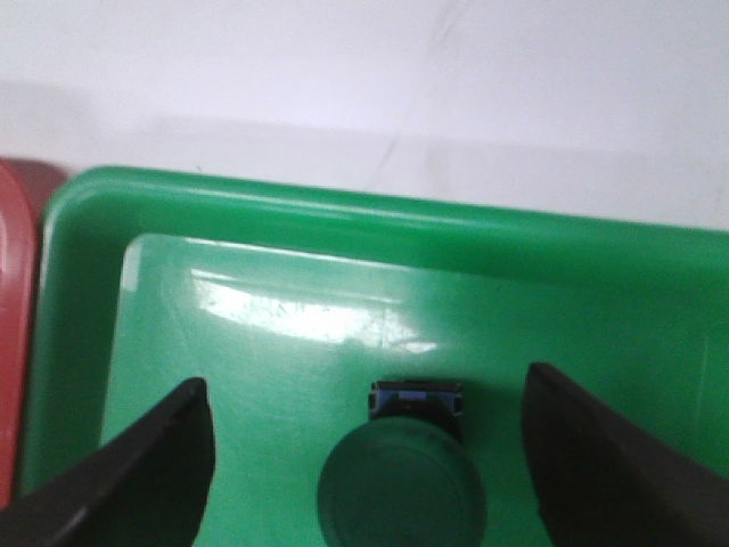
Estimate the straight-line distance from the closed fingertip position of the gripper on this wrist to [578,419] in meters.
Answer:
0.042

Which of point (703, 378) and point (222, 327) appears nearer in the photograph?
point (703, 378)

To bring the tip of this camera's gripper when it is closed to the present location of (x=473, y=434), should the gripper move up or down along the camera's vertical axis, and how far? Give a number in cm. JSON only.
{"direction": "down", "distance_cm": 3.1}

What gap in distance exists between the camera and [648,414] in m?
0.194

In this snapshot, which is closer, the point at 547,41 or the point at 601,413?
the point at 601,413

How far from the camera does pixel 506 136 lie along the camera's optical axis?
20.3cm

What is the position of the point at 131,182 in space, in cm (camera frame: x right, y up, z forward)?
(-8.0, 2.7, 19.7)

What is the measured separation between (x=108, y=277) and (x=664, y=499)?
0.664 feet

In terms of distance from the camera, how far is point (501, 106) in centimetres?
20.4

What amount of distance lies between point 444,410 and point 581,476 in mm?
93

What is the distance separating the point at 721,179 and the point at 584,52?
0.064 m

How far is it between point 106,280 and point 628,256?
0.185 meters

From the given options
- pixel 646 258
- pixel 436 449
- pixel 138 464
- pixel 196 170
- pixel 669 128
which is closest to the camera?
pixel 138 464

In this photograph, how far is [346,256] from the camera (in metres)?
0.210

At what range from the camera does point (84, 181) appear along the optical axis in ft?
0.658

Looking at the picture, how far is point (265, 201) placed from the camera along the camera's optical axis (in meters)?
0.190

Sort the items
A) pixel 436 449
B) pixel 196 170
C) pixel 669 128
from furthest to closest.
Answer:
pixel 196 170
pixel 669 128
pixel 436 449

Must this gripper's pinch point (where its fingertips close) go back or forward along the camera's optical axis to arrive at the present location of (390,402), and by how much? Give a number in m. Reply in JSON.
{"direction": "forward", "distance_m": 0.058}

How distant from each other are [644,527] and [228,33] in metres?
0.216

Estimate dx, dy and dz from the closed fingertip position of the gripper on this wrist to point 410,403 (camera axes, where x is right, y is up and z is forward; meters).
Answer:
(0.012, -0.013, 0.057)

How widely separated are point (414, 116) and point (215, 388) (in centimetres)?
12.8

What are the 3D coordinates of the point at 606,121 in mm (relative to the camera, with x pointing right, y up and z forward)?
(86, 49, 198)

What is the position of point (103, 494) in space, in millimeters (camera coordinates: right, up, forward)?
(-33, -30, 74)

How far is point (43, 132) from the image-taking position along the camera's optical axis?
0.770 ft

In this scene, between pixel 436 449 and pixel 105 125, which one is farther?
pixel 105 125

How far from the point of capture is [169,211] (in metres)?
0.203

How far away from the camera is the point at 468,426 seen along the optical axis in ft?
0.664
